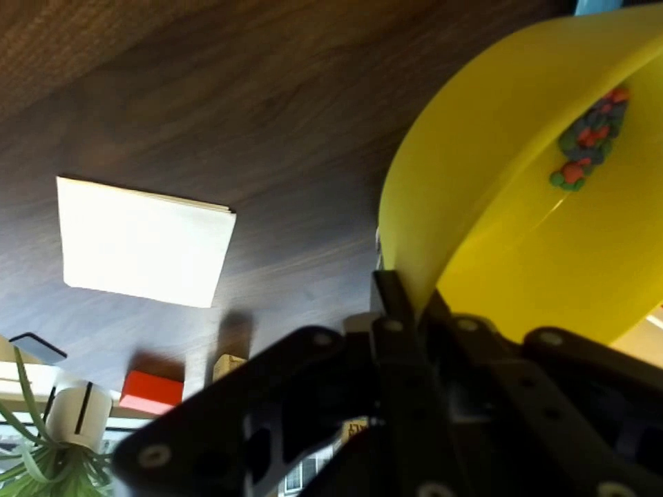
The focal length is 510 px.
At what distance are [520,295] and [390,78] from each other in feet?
0.491

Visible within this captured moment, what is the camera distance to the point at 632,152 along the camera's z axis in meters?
0.236

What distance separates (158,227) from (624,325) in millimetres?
307

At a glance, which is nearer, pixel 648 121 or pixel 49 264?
pixel 648 121

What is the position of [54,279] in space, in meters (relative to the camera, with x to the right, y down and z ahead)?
(-0.235, 0.027, 0.420)

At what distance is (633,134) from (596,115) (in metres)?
0.023

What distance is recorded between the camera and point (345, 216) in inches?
15.39

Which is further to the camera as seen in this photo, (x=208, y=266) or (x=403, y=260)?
(x=208, y=266)

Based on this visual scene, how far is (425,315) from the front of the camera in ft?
0.466

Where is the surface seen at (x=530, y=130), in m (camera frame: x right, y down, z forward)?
(0.046, -0.027, 0.120)

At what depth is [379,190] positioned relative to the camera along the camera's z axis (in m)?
0.374

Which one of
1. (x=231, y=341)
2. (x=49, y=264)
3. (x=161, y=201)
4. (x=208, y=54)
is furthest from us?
(x=231, y=341)

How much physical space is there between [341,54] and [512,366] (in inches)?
9.31

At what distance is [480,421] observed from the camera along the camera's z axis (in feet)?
0.329

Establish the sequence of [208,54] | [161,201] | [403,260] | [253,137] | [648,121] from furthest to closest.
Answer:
[161,201] > [253,137] > [208,54] > [648,121] > [403,260]

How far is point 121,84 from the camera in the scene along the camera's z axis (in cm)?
29.7

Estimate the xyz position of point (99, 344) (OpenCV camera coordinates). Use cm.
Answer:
(-23.1, 9.5, 49.4)

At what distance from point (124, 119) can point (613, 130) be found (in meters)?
0.271

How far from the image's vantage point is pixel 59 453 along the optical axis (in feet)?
2.639

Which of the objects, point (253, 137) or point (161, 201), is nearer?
point (253, 137)

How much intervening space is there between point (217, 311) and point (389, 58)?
27.8cm

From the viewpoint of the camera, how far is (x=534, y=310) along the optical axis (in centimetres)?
24.7

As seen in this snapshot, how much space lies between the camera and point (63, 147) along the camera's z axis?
325mm
